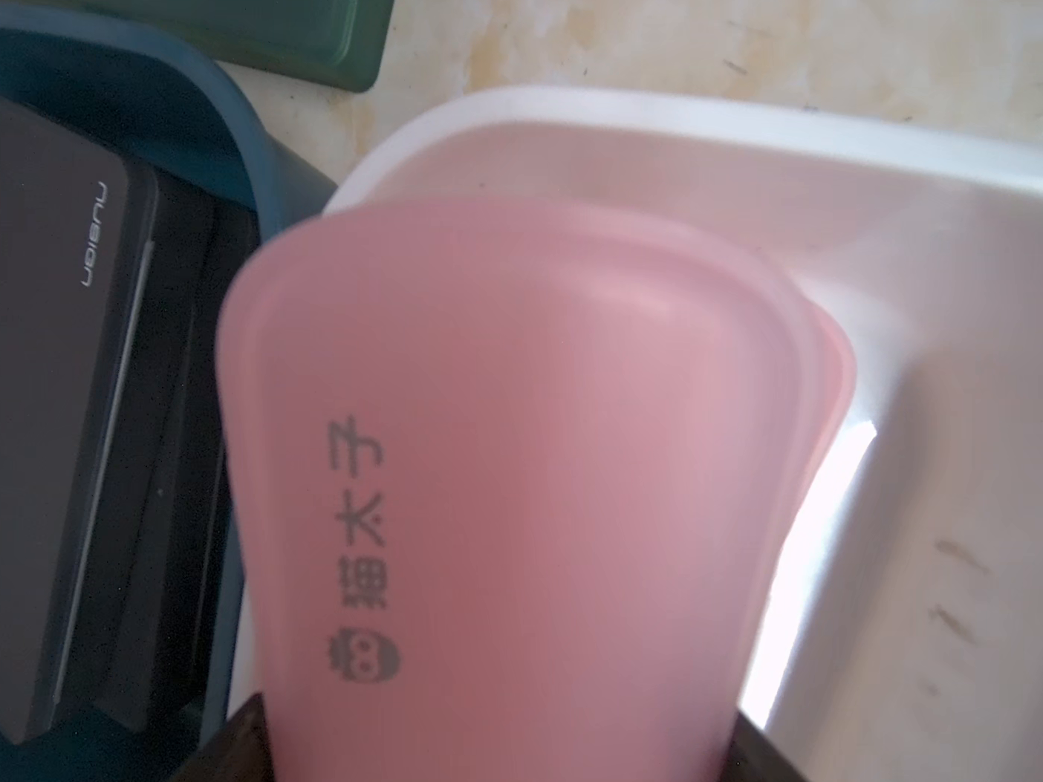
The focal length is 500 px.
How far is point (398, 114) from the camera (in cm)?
15.5
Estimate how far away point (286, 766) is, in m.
0.07
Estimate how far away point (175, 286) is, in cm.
14.6
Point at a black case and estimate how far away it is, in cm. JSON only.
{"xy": [87, 231], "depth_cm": 13.2}
